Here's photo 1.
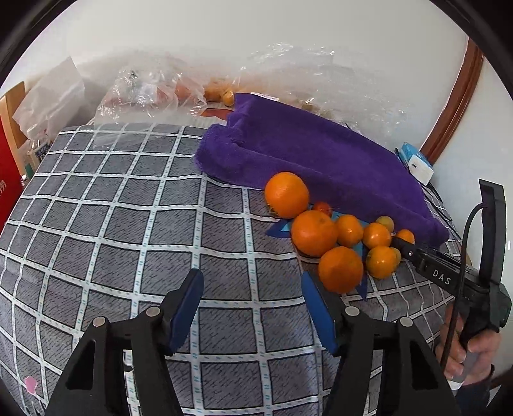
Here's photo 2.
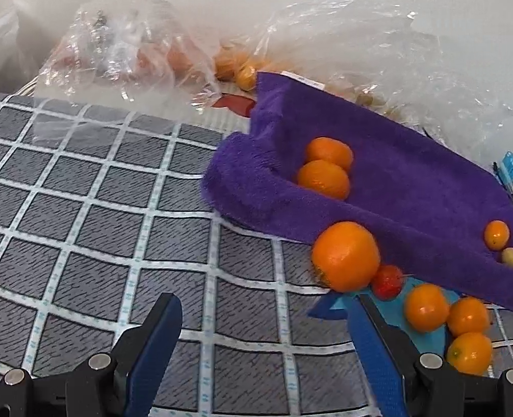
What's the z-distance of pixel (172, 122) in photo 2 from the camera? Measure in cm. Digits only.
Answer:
25.5
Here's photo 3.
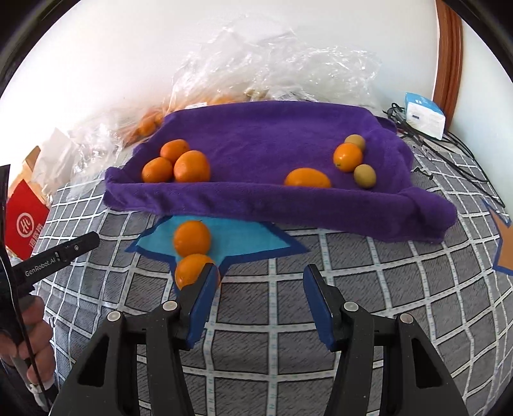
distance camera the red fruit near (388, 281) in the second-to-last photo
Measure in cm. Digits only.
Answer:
18.4
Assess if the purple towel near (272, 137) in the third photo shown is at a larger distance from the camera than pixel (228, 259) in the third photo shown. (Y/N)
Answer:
Y.
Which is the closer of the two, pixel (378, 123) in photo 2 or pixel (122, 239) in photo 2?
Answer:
pixel (122, 239) in photo 2
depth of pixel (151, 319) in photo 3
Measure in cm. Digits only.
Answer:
6.4
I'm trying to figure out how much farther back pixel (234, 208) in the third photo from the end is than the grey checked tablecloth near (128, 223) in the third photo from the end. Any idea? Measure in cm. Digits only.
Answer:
3.7
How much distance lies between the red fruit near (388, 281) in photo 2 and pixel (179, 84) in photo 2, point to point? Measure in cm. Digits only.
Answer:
23.8
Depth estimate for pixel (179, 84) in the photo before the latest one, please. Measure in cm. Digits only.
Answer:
26.7
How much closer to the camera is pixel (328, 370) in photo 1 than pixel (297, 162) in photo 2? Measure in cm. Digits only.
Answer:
16.4
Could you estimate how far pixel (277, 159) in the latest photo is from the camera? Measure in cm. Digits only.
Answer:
22.4
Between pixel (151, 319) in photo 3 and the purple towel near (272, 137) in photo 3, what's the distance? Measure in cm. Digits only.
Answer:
25.5
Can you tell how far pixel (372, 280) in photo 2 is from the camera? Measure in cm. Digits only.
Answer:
18.9
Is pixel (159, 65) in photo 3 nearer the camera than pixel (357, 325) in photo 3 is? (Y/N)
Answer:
N.
